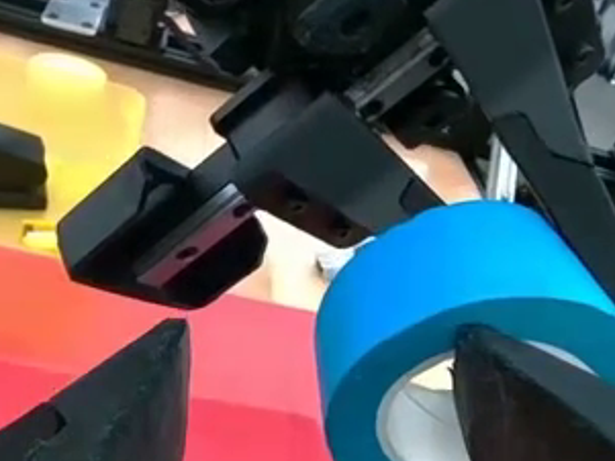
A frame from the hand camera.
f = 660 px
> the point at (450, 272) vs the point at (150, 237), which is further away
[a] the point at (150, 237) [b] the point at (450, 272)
a
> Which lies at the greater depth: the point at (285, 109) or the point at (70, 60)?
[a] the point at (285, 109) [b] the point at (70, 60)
b
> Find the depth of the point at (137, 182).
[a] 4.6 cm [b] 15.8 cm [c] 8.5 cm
b
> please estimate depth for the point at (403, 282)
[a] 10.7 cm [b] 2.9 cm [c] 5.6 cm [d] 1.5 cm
a
